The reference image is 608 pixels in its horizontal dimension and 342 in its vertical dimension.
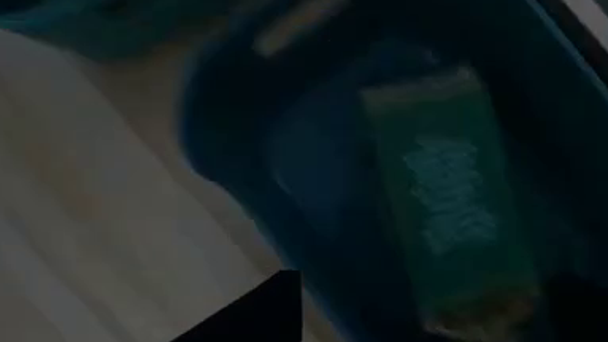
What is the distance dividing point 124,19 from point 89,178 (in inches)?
2.64

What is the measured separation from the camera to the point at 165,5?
0.602 feet

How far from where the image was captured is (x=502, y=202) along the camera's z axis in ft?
0.496

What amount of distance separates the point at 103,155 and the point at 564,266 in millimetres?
182

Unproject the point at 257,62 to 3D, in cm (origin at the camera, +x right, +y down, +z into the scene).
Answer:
(-1.4, -3.6, 17.8)

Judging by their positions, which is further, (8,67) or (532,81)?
(8,67)

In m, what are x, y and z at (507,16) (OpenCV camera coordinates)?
(0.062, -0.047, 0.154)

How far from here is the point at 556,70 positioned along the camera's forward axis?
0.491 feet

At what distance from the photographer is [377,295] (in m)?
0.192

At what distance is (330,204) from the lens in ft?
0.658

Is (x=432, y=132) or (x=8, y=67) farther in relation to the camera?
(x=8, y=67)

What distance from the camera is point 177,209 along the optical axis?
0.208 m

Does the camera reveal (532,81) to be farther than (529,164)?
No

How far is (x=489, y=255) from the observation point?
0.150 m

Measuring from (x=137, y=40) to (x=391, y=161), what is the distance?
10.6 centimetres

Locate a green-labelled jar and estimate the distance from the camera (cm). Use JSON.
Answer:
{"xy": [446, 217], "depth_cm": 15.2}

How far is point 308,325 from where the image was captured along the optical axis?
0.648ft

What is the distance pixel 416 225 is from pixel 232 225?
0.264 feet
